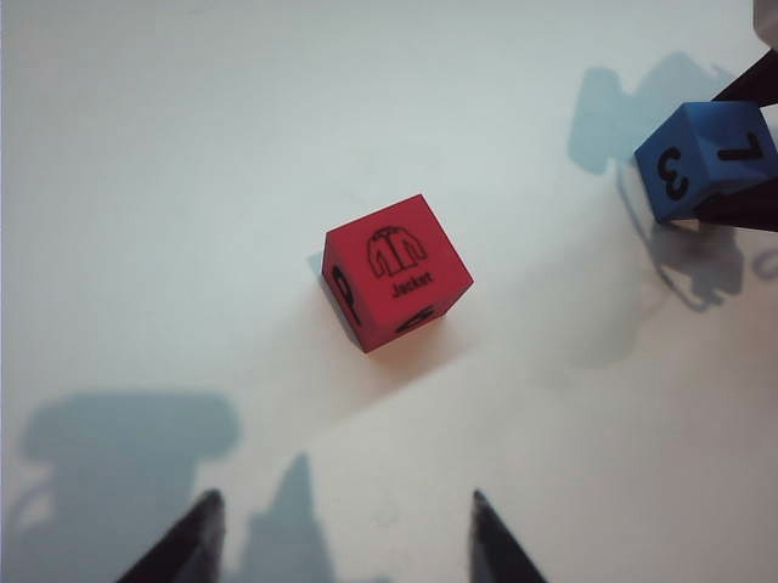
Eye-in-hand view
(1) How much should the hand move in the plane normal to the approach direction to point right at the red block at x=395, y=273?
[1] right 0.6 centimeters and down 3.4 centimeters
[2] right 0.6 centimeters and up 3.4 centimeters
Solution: 1
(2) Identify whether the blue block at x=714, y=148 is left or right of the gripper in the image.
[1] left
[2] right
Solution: 2
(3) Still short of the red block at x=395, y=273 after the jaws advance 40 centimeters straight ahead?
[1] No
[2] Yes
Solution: 1
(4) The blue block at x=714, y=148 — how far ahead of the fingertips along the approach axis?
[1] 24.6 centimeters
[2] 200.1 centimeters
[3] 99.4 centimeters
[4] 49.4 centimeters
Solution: 1
